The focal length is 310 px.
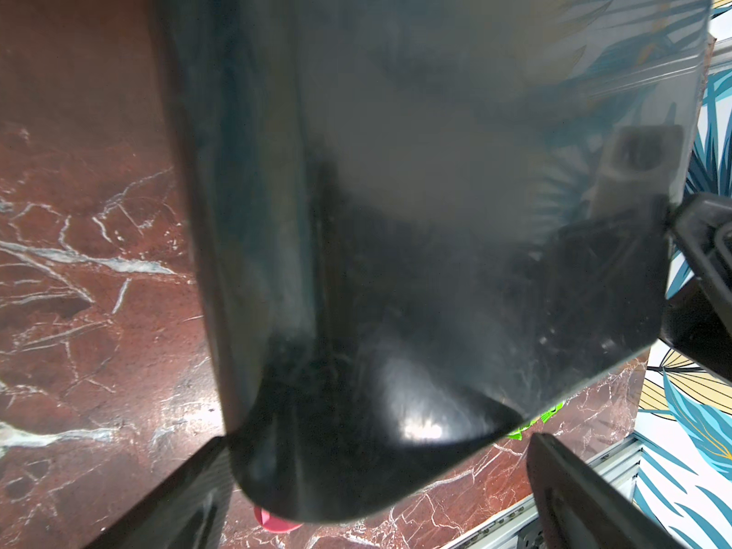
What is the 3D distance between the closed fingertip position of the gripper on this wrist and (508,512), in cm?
49.1

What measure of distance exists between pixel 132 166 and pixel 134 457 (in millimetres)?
179

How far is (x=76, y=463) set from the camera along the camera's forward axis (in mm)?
202

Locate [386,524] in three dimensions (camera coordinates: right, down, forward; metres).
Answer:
(0.023, 0.255, 0.334)

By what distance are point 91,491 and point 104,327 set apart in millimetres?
103

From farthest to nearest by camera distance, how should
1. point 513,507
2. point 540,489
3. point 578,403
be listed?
point 578,403
point 513,507
point 540,489

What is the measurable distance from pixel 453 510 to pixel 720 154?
2.476 feet

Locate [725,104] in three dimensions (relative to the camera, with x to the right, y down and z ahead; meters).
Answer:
(0.667, -0.295, 0.533)

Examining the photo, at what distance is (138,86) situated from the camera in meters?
0.184

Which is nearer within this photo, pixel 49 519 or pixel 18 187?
pixel 18 187

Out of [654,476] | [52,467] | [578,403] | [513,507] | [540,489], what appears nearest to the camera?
[540,489]

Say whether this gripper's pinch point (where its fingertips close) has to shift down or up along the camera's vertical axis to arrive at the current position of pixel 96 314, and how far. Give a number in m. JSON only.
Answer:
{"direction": "up", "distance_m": 0.028}

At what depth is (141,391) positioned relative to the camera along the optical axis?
8.29 inches

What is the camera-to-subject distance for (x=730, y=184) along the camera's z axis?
1.731 ft

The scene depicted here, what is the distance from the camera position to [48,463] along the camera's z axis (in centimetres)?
19.5

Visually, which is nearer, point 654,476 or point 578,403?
point 578,403

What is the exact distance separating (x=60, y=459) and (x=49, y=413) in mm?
29

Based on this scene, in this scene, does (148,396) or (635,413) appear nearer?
(148,396)

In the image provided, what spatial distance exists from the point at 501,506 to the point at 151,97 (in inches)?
22.58

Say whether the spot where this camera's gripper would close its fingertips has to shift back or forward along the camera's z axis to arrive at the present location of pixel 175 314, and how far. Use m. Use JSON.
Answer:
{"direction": "forward", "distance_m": 0.116}

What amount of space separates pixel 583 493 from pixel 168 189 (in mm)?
238

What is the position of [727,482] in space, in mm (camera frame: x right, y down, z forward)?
(678, 365, 539)

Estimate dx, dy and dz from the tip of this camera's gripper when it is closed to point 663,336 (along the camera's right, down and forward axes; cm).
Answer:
(16.3, -1.7, 6.9)

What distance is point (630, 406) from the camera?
23.60 inches

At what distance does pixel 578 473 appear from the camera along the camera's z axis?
7.2 cm

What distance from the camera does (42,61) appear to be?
166mm

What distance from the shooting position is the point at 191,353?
220 mm
